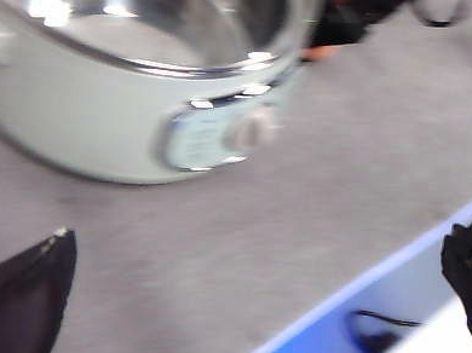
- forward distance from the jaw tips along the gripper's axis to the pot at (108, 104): 19 centimeters
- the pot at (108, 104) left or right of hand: left
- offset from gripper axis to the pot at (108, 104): 9 centimeters left; 2 centimeters down
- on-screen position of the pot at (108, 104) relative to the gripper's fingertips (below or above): above
